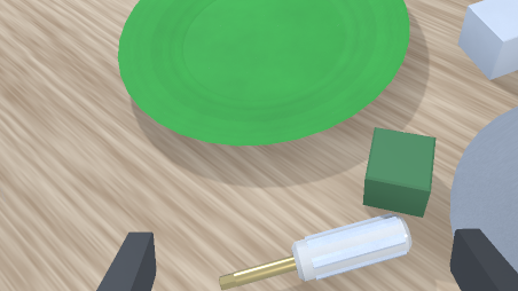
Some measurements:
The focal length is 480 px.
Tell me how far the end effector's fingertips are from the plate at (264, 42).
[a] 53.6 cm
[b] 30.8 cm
[b]
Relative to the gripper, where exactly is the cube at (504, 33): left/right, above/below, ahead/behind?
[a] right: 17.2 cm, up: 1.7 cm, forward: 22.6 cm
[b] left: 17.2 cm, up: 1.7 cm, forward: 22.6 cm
[a]
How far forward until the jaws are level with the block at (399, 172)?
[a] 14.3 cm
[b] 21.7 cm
[a]
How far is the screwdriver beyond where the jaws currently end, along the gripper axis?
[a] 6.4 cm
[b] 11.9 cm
[b]
